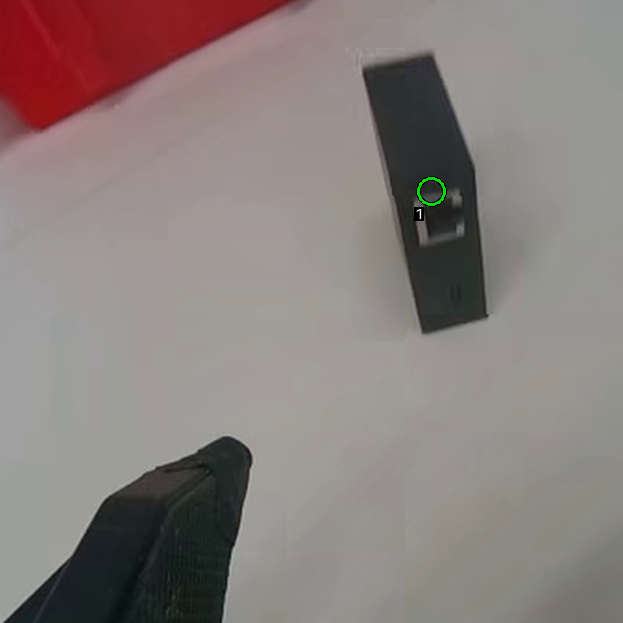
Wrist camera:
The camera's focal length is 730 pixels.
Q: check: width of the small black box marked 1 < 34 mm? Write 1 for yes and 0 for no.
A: 1
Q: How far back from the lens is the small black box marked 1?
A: ~163 mm
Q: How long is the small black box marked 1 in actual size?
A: ~71 mm
